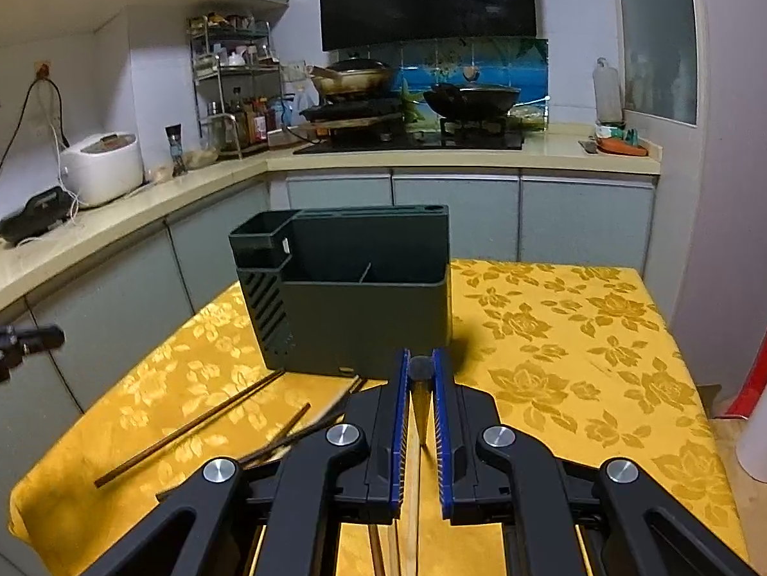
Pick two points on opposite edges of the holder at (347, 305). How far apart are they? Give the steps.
Physical size: about 17.4 cm
Edge pixels: (339, 208), (344, 375)
Size in pixels = sqrt((344 - 339)^2 + (375 - 208)^2) = 167 px
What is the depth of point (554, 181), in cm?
100.7
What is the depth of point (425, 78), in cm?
149.9
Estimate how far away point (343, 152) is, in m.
1.183
